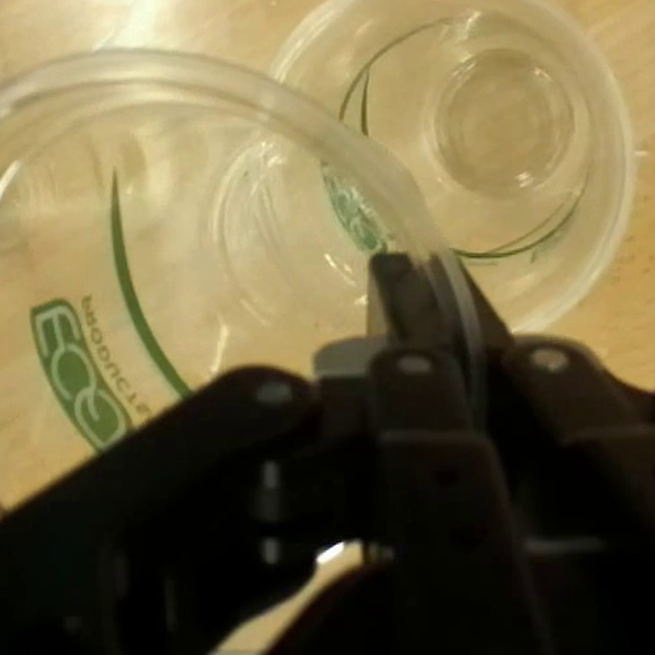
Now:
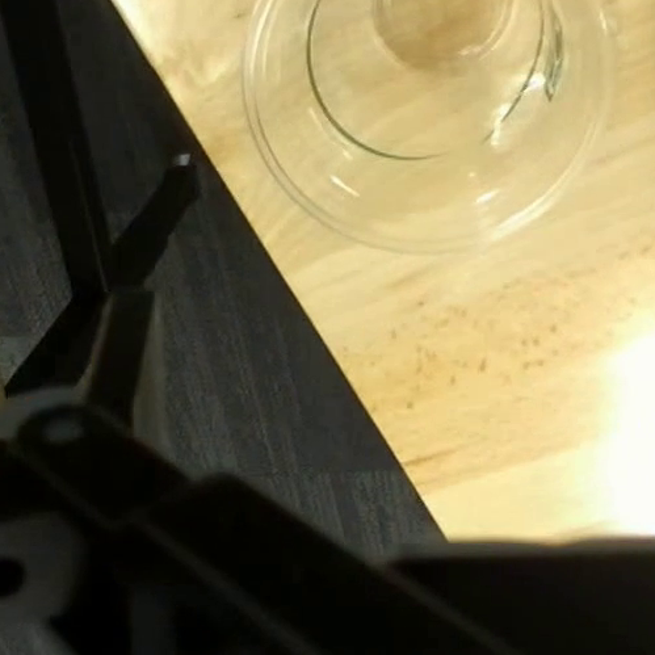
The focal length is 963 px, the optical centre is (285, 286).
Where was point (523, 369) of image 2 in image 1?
hidden
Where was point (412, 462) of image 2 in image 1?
hidden
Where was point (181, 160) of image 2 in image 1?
hidden
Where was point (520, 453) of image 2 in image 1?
hidden
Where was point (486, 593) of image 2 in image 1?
on the gripper
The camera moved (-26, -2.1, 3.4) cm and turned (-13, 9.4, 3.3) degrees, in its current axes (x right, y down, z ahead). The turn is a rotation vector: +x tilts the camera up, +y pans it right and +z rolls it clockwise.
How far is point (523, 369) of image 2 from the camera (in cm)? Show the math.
In image 1: hidden, so can't triangulate
Estimated depth ≈ 41.0 cm
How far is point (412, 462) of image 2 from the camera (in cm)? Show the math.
In image 1: hidden, so can't triangulate
Estimated depth ≈ 44.4 cm
